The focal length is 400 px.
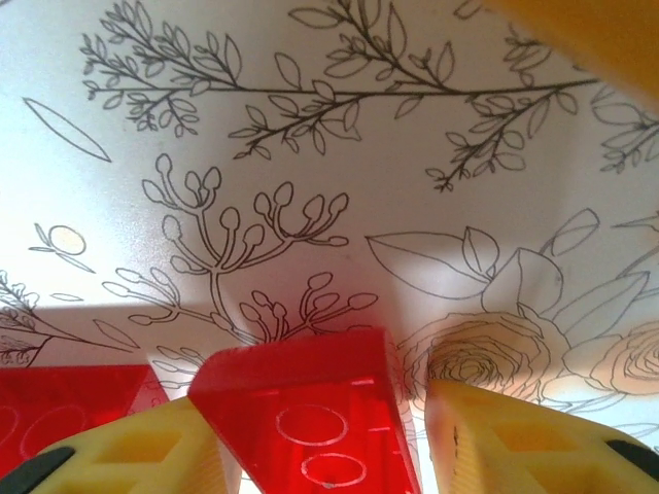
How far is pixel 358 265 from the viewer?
0.076m

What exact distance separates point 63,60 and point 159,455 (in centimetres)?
6.6

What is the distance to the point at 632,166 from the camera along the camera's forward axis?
2.47 inches

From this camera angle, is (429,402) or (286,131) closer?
(286,131)

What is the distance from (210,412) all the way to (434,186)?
2.20 inches

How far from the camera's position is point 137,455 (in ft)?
0.233

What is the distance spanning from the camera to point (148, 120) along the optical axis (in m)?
0.062

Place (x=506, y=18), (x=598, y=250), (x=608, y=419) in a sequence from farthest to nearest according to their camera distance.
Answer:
1. (x=608, y=419)
2. (x=598, y=250)
3. (x=506, y=18)

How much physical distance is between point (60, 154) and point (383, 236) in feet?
0.184

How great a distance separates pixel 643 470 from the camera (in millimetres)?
56

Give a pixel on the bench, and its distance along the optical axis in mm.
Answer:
[310, 154], 64 mm

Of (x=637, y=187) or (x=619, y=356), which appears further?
(x=619, y=356)

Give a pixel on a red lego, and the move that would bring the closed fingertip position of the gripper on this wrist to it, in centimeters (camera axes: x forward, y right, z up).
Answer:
(300, 407), offset (-2.3, -0.7, 0.7)

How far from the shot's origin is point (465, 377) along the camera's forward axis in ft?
0.309

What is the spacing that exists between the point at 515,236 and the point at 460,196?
0.014 meters

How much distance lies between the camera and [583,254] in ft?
0.238

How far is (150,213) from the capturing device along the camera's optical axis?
0.072 m

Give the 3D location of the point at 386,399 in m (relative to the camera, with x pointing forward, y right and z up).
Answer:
(0.069, 0.009, -0.026)

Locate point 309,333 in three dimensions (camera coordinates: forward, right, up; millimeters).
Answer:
(88, -5, -19)
